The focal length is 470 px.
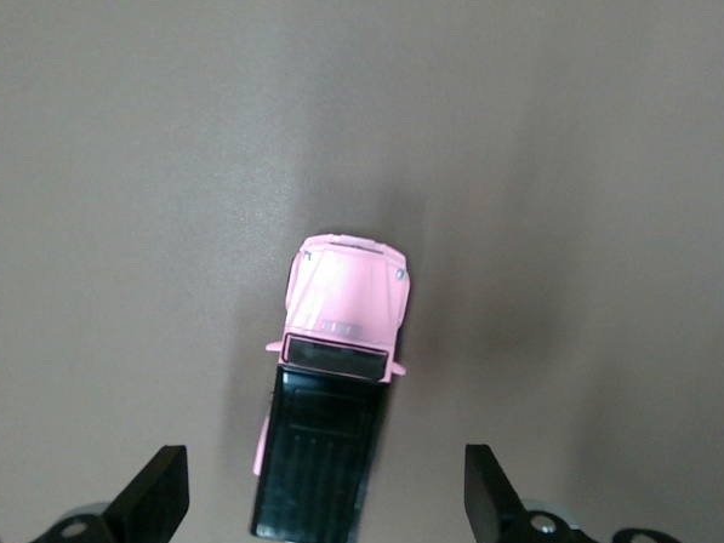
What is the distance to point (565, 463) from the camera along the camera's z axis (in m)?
0.235

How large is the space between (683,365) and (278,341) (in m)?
0.200

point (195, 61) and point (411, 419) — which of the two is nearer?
point (195, 61)

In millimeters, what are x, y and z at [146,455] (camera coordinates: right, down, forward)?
(-106, 90, 226)

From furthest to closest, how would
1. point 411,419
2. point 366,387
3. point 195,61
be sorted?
1. point 411,419
2. point 195,61
3. point 366,387

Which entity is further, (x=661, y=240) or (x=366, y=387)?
(x=661, y=240)

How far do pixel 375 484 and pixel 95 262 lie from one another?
0.564 ft

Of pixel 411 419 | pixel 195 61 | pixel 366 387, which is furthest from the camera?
pixel 411 419

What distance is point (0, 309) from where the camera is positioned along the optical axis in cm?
21.6

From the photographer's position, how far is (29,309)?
0.217 m

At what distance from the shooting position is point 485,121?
218 millimetres

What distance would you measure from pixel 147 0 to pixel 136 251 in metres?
0.112

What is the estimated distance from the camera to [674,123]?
221 mm

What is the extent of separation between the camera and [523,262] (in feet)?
0.737

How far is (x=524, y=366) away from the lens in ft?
0.752

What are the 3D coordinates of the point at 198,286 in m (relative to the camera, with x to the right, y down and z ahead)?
(-0.077, 0.007, 0.220)

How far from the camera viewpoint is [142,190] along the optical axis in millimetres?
214

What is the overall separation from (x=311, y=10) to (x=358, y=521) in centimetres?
22.1

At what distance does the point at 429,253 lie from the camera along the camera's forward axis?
0.731 feet

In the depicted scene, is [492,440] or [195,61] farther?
[492,440]

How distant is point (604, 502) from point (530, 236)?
14.2 centimetres

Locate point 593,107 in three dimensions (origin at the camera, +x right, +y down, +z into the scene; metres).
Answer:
(0.108, -0.076, 0.219)

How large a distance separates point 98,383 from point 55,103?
0.131 metres
